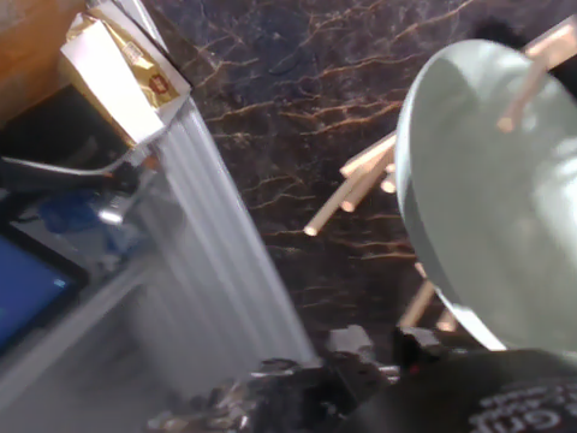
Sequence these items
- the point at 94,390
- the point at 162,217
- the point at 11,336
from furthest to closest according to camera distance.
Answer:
the point at 94,390 → the point at 162,217 → the point at 11,336

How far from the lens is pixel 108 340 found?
114.3 cm

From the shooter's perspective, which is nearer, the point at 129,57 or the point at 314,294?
the point at 129,57

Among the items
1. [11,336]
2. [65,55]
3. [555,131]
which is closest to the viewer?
[555,131]

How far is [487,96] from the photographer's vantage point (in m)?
0.331

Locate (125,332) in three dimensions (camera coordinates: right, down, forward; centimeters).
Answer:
(-31.6, 22.5, 105.3)

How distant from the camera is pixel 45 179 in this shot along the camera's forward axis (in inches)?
21.97

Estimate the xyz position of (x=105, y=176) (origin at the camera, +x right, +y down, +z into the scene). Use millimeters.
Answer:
(-204, -45, 606)

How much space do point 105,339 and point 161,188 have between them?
583 mm

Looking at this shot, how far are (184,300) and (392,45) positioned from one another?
55.0 cm

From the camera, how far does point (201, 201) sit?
66.6 cm

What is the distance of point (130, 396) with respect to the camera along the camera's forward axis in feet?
3.948

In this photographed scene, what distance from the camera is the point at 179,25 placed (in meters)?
0.516

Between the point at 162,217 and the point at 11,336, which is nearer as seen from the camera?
the point at 11,336

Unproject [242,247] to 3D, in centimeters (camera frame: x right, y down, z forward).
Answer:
(-5.8, 3.8, 67.5)

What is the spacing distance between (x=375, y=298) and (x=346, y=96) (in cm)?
23.8

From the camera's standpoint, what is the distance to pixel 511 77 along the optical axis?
338 millimetres

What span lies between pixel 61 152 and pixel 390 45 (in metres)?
0.386

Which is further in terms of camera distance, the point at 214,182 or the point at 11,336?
the point at 214,182

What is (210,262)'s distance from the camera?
0.736 m

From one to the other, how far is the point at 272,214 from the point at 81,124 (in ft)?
0.806

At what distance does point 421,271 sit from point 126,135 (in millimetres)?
323

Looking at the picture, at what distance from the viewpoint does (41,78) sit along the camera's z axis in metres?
0.570
